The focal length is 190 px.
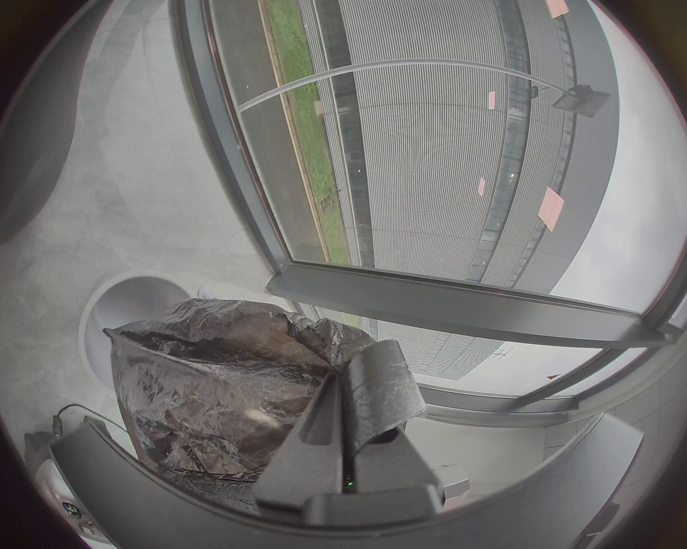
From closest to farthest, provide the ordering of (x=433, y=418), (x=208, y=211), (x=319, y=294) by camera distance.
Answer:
(x=208, y=211)
(x=319, y=294)
(x=433, y=418)

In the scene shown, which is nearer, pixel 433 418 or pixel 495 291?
pixel 495 291

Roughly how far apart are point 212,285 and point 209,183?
313mm

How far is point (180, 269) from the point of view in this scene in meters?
0.406

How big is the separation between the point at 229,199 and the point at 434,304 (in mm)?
750

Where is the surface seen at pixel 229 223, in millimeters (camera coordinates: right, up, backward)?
(-377, 170, -533)

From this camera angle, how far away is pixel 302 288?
699 mm

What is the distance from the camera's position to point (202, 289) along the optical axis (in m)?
0.475

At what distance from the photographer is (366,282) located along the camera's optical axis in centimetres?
66.7

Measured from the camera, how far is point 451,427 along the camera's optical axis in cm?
149.6

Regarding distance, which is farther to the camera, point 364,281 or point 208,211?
point 364,281

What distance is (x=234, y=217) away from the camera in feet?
1.792

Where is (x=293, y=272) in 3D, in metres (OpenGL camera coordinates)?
(-0.216, 0.012, -0.768)

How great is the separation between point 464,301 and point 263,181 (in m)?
0.806

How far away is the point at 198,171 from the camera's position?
0.390 m

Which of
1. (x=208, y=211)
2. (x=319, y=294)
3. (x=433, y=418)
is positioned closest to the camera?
(x=208, y=211)

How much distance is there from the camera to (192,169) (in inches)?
14.63

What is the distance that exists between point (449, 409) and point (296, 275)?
201.2 centimetres

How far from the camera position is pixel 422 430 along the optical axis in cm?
154.9

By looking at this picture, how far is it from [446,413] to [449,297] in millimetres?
1824

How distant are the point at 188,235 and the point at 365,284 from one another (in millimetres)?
587

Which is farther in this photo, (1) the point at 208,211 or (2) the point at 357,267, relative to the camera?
(2) the point at 357,267

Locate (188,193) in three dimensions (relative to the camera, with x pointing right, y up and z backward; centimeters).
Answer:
(-42.3, 22.3, -38.2)
